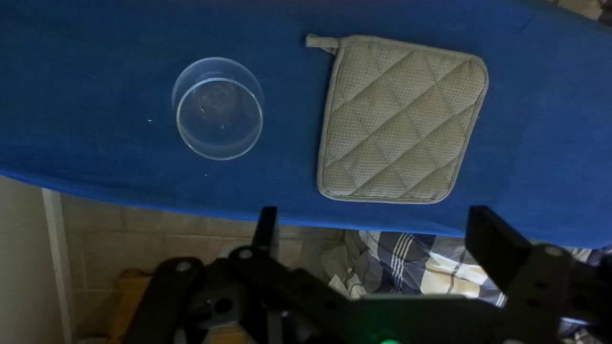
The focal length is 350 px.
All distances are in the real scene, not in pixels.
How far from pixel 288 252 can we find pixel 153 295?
61.43 inches

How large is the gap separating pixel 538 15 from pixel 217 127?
412 millimetres

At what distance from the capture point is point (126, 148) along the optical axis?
39.0 centimetres

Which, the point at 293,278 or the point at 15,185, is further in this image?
the point at 15,185

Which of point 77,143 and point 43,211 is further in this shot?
point 43,211

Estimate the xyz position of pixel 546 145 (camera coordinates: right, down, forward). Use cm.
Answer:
(35.2, -4.1, 51.7)

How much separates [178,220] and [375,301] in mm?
1474

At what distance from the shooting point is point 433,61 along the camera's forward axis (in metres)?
0.422

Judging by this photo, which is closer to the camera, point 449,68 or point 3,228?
point 449,68

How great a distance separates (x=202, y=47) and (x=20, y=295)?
49.32 inches

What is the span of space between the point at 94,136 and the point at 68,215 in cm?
121.0

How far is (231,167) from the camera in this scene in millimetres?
428

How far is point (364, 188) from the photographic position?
472 mm

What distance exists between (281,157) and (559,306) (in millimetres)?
368

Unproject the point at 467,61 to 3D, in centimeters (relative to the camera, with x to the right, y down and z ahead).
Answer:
(19.6, -13.7, 43.1)

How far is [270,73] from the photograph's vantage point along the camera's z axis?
0.391 m

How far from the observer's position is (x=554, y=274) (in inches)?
3.91

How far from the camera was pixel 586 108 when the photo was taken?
0.502 meters

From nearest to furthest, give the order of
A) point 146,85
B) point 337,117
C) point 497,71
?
point 146,85
point 337,117
point 497,71

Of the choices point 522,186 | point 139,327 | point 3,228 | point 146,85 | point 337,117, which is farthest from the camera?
point 3,228

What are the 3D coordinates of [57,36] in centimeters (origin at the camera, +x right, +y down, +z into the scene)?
(-23.9, -13.1, 33.6)

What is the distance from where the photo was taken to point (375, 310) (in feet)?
0.275

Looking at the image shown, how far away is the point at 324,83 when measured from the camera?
41.0 cm
